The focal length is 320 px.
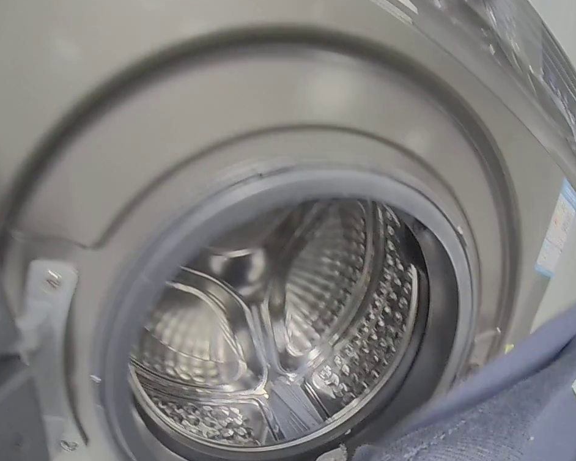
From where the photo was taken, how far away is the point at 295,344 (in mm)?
535

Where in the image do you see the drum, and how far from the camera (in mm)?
(286, 334), 533 mm

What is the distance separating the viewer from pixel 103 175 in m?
0.15

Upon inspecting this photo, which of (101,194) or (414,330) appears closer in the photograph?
(101,194)

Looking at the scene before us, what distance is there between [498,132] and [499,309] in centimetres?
19.1

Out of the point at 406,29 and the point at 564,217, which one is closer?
the point at 406,29

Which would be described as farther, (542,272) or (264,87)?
(542,272)

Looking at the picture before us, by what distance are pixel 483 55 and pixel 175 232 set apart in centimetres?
23.8

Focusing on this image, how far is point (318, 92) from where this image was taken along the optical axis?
0.18 meters

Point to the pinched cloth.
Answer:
(445, 444)

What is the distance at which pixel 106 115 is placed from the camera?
0.14 metres

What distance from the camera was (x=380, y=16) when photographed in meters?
0.17

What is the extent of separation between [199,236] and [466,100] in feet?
0.66

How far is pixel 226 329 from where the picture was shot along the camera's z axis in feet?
1.64

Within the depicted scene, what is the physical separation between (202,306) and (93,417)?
1.051ft

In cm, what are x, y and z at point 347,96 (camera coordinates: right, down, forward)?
(3.3, -8.1, 18.4)

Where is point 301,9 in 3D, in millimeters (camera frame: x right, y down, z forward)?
(3, -117, 153)

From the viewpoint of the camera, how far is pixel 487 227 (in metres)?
0.25

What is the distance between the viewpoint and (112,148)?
5.84 inches
